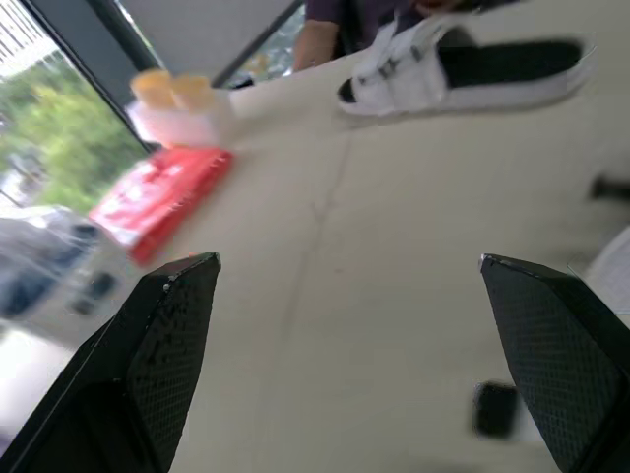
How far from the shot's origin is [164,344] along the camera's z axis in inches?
2.63

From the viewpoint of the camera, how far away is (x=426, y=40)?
1.058 feet

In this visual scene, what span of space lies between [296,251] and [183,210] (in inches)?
6.82

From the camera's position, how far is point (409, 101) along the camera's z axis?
35.3cm

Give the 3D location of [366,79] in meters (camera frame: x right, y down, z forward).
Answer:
(0.047, -0.148, 0.363)

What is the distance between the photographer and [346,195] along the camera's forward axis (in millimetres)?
327

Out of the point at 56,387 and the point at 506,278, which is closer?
the point at 56,387

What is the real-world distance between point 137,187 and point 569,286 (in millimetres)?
513

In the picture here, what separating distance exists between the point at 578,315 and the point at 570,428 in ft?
0.065

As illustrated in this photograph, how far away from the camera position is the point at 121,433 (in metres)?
0.060

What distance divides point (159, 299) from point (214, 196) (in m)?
0.402

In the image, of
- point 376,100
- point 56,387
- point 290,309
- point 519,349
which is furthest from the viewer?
point 376,100

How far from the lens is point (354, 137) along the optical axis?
0.377m

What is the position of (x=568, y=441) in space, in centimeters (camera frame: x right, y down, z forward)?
(4.4, 3.6, 6.7)

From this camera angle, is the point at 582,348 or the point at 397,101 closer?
the point at 582,348

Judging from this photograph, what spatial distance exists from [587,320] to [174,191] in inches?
16.58

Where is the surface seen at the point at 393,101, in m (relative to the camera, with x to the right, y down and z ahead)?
(0.072, -0.127, 0.363)

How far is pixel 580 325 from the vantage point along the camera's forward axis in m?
0.064

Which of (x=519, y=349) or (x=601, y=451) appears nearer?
(x=601, y=451)

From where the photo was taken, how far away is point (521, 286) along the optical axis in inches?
3.26

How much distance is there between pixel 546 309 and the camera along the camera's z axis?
2.87 inches

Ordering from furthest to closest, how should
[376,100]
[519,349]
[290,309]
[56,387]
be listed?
[376,100] > [290,309] > [519,349] > [56,387]

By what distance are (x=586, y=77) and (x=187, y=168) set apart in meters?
0.397
